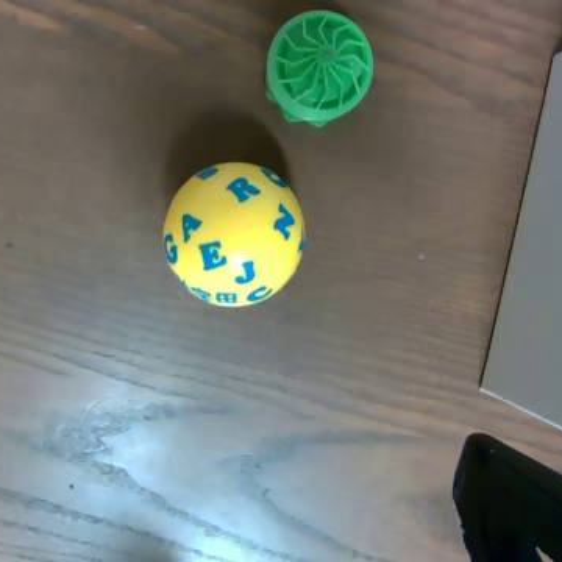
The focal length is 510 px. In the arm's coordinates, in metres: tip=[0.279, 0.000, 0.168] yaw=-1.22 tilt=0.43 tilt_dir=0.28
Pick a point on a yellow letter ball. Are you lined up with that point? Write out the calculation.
Yellow letter ball: at (234, 234)
Where the gripper would land: (192, 334)
Offset right in the image ≈ 0.016 m
Offset up in the image ≈ 0.050 m
Image right, in the arm's axes = (cos(yaw), sin(yaw)) = (cos(-1.22), sin(-1.22)) = (0.344, -0.939)
Image up, in the arm's axes = (-sin(yaw), cos(yaw)) = (0.939, 0.344)
Move = offset right × image right + offset up × image up = 0.016 × (0.344, -0.939) + 0.050 × (0.939, 0.344) = (0.052, 0.002) m
Goal = tip + move = (0.279, 0.000) + (0.052, 0.002) = (0.331, 0.002) m
Distance to move = √(0.052² + 0.002²) = 0.052 m
Lined up (within 0.02 m)? 0.052 ≥ 0.02, so no
